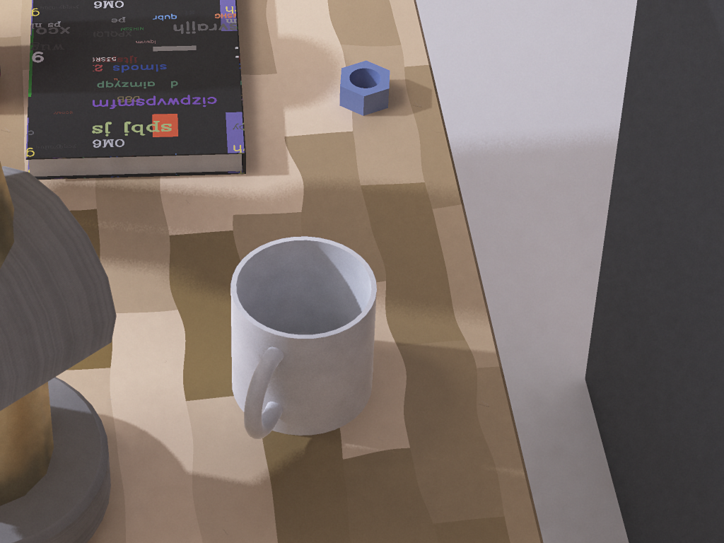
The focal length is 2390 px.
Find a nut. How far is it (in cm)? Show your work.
Location: (364, 88)
Endpoints: (340, 87), (388, 89)
Apparent size = sqrt((388 - 340)^2 + (89 - 87)^2) = 48 px
Real size ≈ 3.1 cm
Depth = focal length * real size / apparent size = 2390 * 3.1 / 48 = 154.4 cm
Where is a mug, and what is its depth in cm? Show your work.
Location: (298, 365)
Endpoints: (304, 237), (304, 435)
Apparent size = 435 - 237 = 198 px
Real size ≈ 11.3 cm
Depth = focal length * real size / apparent size = 2390 * 11.3 / 198 = 136.4 cm
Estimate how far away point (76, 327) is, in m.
1.215
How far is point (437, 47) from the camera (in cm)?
291.8
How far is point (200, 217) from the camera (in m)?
1.495
